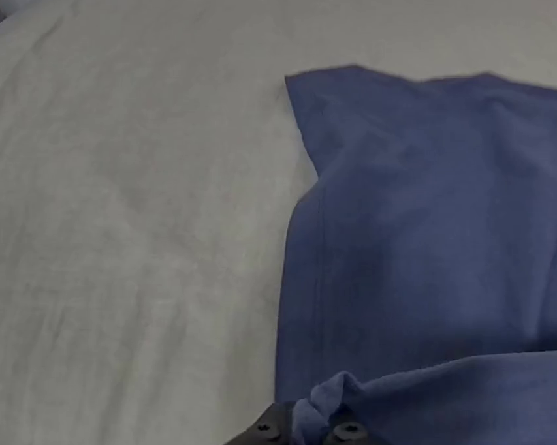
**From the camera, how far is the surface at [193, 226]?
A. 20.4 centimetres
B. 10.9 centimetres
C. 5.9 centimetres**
A

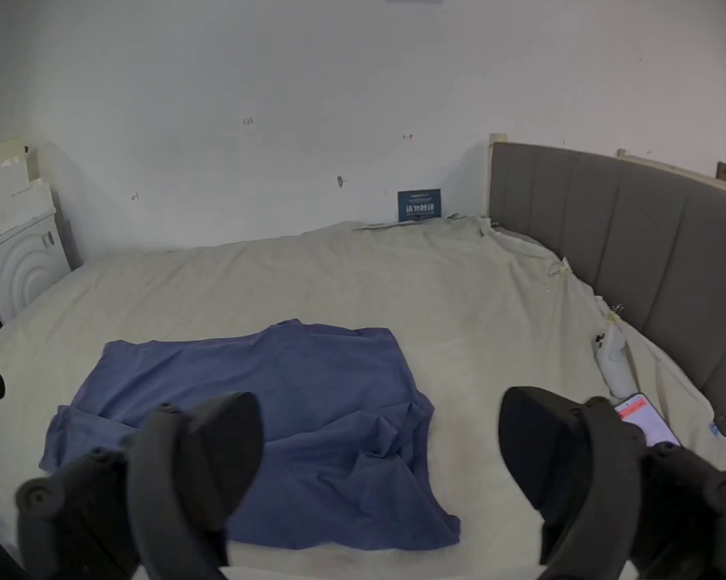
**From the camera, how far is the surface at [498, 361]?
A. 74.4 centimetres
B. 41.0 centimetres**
B

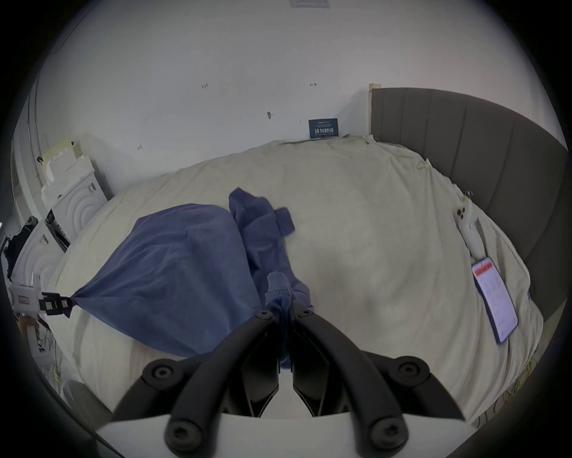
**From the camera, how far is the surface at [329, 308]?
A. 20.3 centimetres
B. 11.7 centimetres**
A

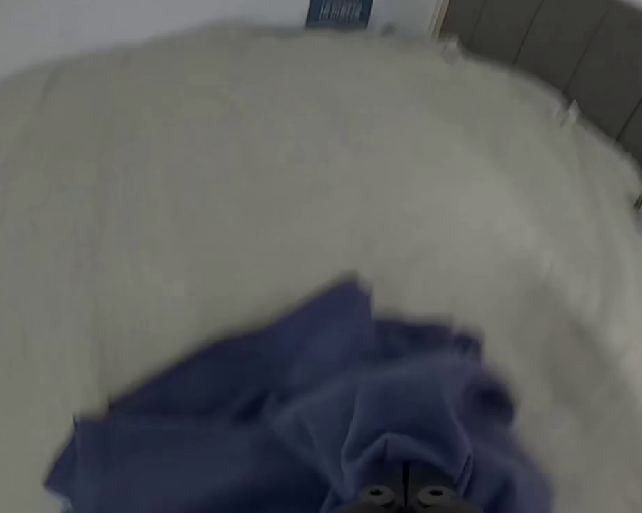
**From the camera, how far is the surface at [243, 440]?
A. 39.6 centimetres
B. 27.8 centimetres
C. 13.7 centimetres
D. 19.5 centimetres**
D

